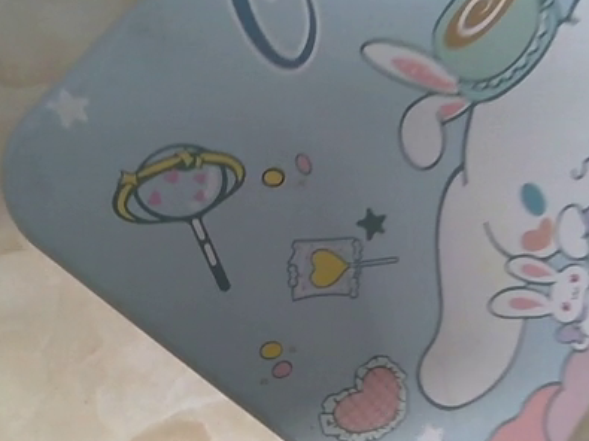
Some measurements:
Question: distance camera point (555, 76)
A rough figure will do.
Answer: 13 centimetres.

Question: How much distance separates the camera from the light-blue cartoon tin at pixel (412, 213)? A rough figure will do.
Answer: 12 centimetres.

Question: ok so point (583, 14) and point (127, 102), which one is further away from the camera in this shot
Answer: Point (583, 14).

